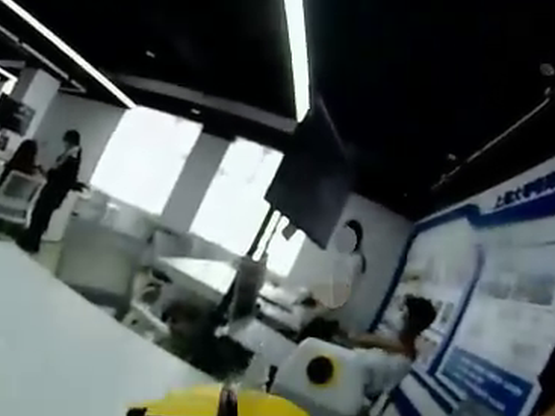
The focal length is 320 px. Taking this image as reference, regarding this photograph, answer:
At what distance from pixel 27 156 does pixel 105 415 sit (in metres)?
2.82

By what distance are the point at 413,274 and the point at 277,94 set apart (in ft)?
8.73

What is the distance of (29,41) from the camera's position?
344.7 cm

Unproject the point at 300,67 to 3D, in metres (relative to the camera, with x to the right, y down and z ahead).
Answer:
(0.199, -1.063, 2.265)

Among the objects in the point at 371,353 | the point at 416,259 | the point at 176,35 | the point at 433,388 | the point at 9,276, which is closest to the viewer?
the point at 371,353

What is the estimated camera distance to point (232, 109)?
422.2 cm

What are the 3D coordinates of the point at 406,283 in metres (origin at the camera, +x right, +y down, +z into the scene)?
(1.603, 0.885, 3.643)

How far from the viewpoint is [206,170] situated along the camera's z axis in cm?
480.9

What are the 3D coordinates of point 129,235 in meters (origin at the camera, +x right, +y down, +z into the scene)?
(-0.755, 0.133, 1.513)

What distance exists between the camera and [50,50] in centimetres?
385.0

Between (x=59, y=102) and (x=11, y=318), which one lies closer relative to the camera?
(x=11, y=318)

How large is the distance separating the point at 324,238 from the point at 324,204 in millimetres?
177

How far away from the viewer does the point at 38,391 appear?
0.37 meters

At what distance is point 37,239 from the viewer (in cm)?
270.2

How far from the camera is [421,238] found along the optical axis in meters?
3.96

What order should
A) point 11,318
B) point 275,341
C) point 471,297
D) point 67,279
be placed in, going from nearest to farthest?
point 11,318 < point 275,341 < point 67,279 < point 471,297

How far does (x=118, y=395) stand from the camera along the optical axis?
1.646 feet

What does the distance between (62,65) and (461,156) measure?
19.871ft

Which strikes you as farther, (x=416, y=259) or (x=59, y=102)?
(x=59, y=102)

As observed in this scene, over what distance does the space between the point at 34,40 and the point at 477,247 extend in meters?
6.37

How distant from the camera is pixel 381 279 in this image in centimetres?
426.5

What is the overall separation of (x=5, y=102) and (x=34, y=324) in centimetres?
308.7
